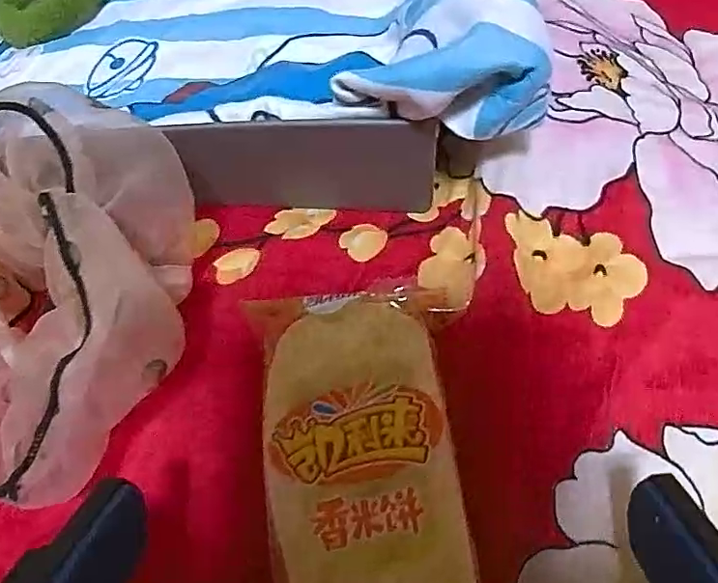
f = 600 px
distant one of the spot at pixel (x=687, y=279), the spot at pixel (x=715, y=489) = spot at pixel (x=687, y=279)
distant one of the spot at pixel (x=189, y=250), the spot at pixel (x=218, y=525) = spot at pixel (x=189, y=250)
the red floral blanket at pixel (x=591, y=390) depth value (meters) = 0.134
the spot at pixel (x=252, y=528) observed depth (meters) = 0.132
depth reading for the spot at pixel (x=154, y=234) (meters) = 0.142
